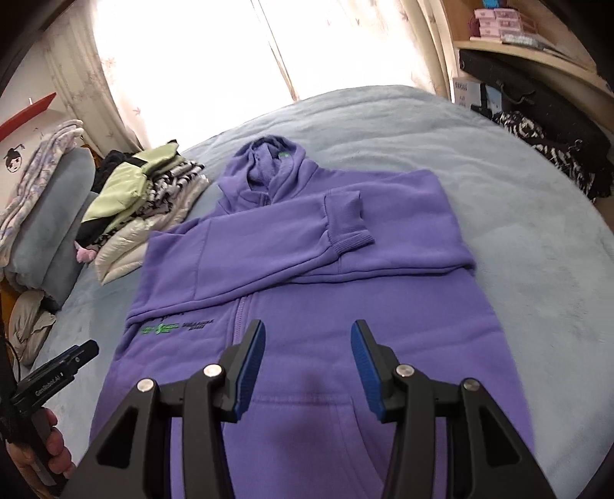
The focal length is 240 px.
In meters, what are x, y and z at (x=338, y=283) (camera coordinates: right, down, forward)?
(0.030, 0.020, 0.237)

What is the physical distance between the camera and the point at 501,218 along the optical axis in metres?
0.224

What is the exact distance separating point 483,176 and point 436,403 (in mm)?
373

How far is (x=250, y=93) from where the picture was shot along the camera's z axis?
972 mm

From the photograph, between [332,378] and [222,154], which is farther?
[222,154]

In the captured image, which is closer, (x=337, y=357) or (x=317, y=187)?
(x=337, y=357)

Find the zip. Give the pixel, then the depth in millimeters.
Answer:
(240, 318), 240 millimeters

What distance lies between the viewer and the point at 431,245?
22.4 cm

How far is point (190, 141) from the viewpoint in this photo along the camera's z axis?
112.8 cm

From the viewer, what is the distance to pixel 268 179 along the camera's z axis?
411 mm

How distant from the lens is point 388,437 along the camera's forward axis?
0.407 ft

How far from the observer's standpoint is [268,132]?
685 millimetres

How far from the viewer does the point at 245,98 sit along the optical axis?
99.0 cm

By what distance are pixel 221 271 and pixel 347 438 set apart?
241 millimetres

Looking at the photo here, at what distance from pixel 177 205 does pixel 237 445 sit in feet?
1.545

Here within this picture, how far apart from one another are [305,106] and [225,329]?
0.959m

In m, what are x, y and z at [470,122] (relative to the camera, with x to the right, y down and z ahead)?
(0.415, -0.364, 0.415)

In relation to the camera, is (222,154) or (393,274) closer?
(393,274)
